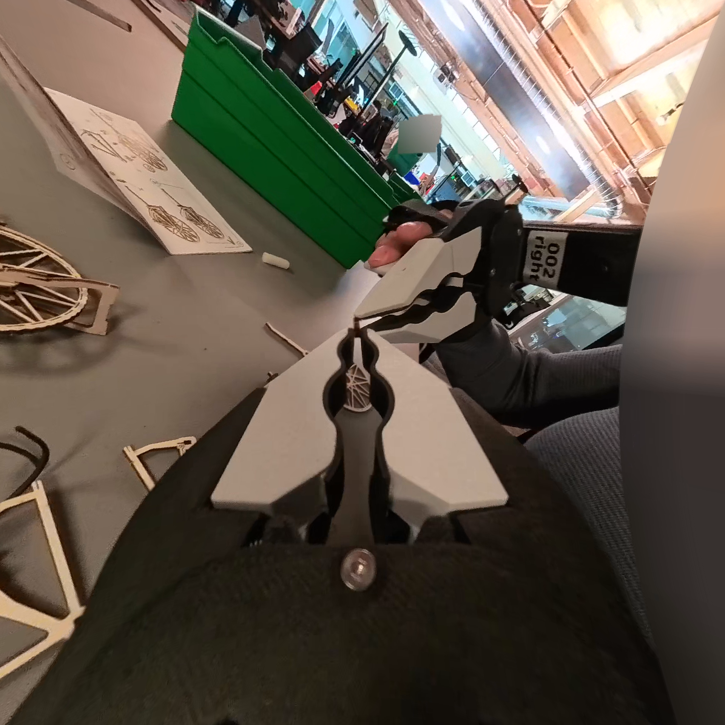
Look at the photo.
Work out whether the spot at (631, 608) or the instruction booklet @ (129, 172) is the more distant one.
The instruction booklet @ (129, 172).
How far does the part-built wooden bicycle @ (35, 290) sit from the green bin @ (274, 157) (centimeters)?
31.3 centimeters.
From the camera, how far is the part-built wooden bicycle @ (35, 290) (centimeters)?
13.1 centimeters.
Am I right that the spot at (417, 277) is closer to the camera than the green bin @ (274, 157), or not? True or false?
True.
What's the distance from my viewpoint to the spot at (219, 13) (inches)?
171.6 inches.
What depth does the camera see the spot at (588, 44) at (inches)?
151.5 inches.
